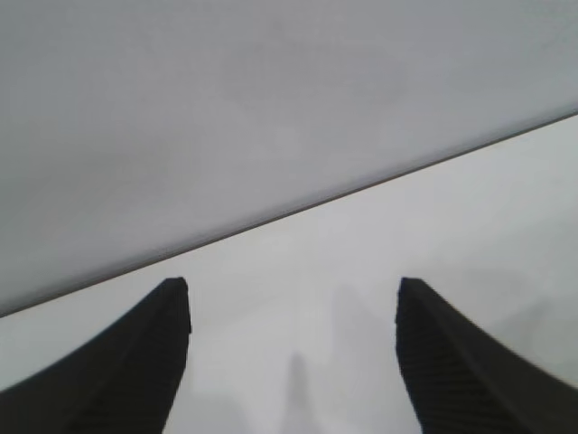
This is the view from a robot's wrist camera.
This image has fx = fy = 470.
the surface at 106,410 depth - 7.2 cm
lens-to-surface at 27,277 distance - 36.6 cm
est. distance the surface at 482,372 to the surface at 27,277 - 37.5 cm
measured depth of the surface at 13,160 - 27.8 cm
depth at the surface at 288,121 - 34.3 cm
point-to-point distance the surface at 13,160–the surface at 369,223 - 26.8 cm
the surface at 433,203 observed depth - 42.2 cm
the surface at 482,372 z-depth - 7.8 cm
